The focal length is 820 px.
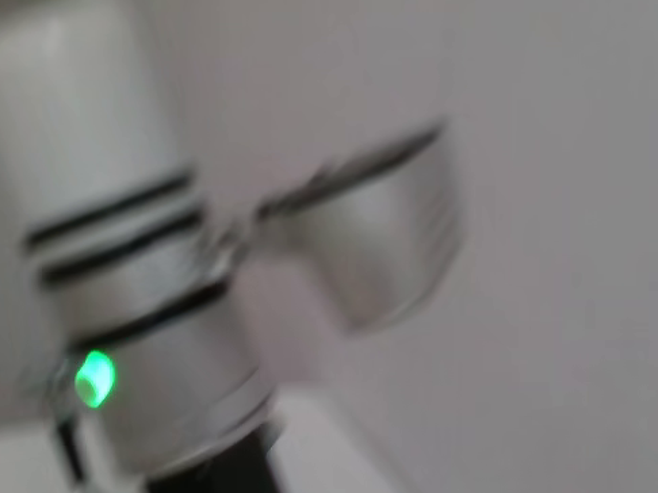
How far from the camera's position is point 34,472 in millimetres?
635

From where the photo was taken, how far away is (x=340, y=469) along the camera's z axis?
2.246 ft

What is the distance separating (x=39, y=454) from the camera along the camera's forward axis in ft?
2.150

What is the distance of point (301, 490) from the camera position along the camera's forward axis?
2.141 feet

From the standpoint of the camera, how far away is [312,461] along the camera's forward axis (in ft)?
2.265

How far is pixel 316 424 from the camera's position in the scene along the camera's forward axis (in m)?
0.740
